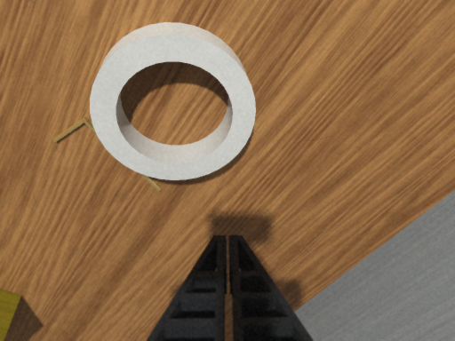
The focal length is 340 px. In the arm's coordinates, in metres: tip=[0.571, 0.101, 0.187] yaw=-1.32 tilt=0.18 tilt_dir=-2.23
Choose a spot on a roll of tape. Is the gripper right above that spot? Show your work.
Roll of tape: pixel (164, 49)
Going straight down, the gripper lands at: (202, 85)
Offset right in the picture: about -0.022 m
Offset up in the picture: about 0.035 m
Picture right, in the arm's axes = (cos(yaw), sin(yaw)) = (cos(-1.32), sin(-1.32)) = (0.248, -0.969)
Picture up, in the arm's axes = (-sin(yaw), cos(yaw)) = (0.969, 0.248)
Move = offset right * picture right + offset up * picture up = -0.022 * (0.248, -0.969) + 0.035 * (0.969, 0.248) = (0.028, 0.030) m
Goal = tip + move = (0.571, 0.101) + (0.028, 0.030) = (0.599, 0.131) m
Length of the move = sqrt(0.028^2 + 0.030^2) = 0.041 m
Lined up (within 0.02 m)? 0.041 >= 0.02, so no
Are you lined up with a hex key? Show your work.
Hex key: pixel (89, 124)
Going straight down, the gripper lands at: (202, 85)
Offset right in the picture: about -0.084 m
Offset up in the picture: about -0.024 m
Picture right, in the arm's axes = (cos(yaw), sin(yaw)) = (cos(-1.32), sin(-1.32)) = (0.248, -0.969)
Picture up, in the arm's axes = (-sin(yaw), cos(yaw)) = (0.969, 0.248)
Move = offset right * picture right + offset up * picture up = -0.084 * (0.248, -0.969) + (-0.024) * (0.969, 0.248) = (-0.044, 0.075) m
Goal = tip + move = (0.571, 0.101) + (-0.044, 0.075) = (0.527, 0.176) m
Length of the move = sqrt((-0.044)^2 + 0.075^2) = 0.087 m
Lined up (within 0.02 m)? 0.087 >= 0.02, so no
